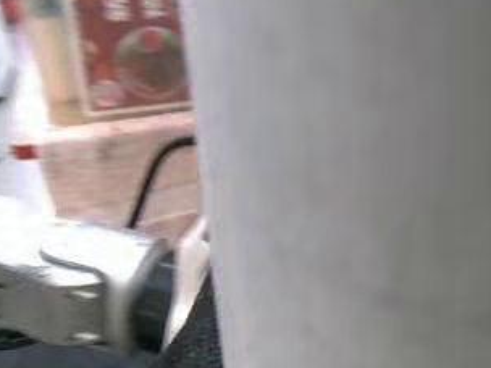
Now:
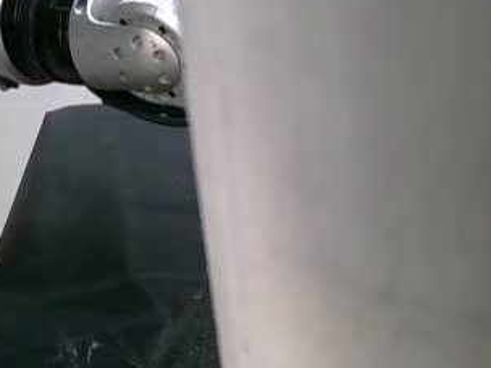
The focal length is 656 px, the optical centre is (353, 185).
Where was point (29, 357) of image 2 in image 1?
out of view
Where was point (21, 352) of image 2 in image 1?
out of view
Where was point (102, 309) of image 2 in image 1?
out of view
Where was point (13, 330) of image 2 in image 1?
out of view
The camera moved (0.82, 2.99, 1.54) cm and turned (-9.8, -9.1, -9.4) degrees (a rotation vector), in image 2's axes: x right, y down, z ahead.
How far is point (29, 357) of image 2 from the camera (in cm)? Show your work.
Same point in image 1: out of view, so can't triangulate
Depth ≈ 27.8 cm
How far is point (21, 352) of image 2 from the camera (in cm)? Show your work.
Same point in image 1: out of view, so can't triangulate
Depth ≈ 28.0 cm
